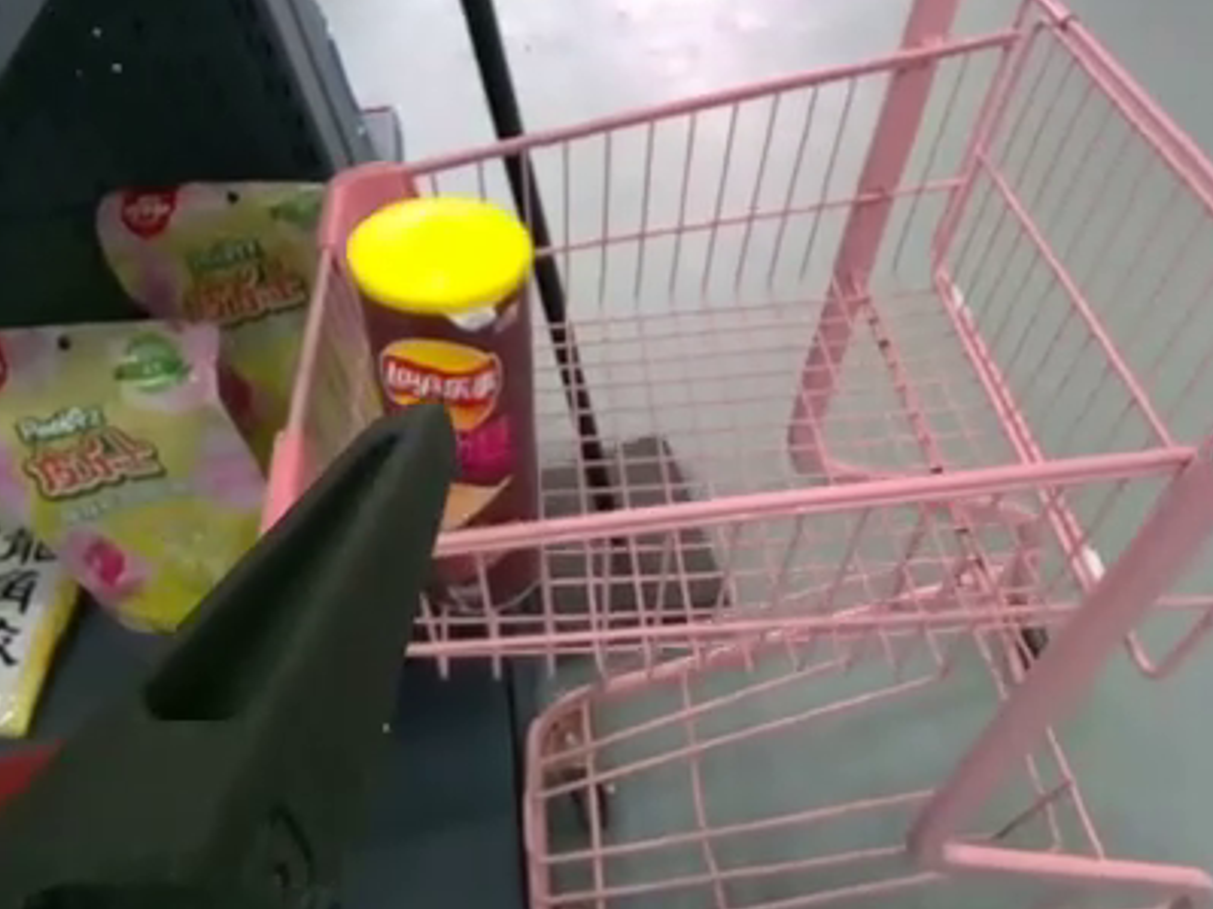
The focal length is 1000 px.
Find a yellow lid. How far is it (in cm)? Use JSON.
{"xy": [439, 250], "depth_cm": 37.8}
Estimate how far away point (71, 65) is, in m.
0.572
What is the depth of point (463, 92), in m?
1.969
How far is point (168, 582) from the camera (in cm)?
59.7
